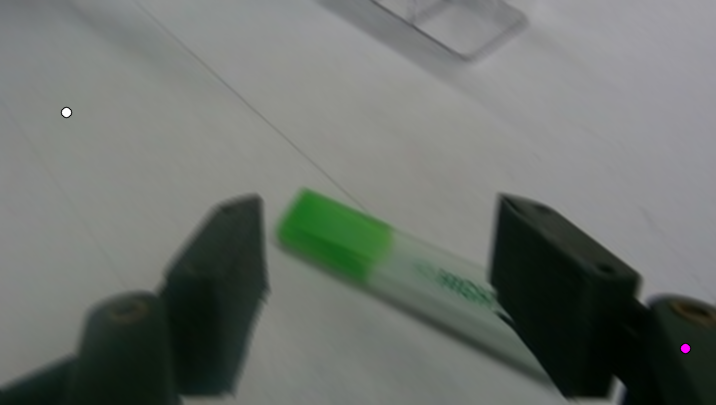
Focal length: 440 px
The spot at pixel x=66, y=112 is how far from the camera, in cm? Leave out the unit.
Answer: 21.0
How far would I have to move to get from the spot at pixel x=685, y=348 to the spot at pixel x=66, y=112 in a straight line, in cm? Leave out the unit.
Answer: 25.0
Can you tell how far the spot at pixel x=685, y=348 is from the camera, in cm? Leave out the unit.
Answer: 6.0
